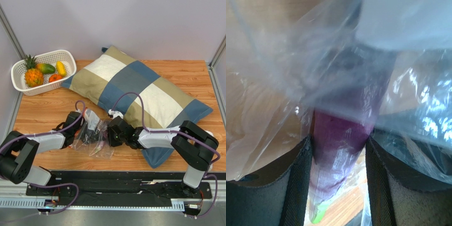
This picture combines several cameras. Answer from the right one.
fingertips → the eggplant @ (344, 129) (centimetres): 2
